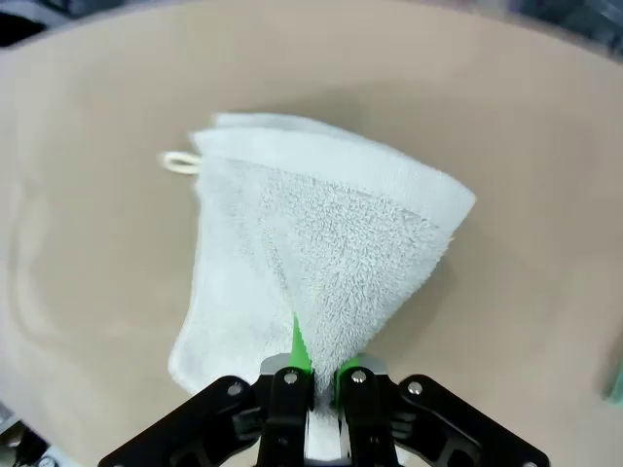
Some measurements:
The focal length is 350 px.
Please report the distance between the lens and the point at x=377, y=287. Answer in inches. Approximately 4.7 in.
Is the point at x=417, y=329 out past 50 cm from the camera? No
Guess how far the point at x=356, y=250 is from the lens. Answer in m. Looks like 0.123 m.
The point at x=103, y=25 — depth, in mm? 234 mm, roughly.
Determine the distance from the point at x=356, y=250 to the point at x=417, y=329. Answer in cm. Roughly 13.6 cm in a straight line.
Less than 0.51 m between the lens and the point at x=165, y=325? Yes
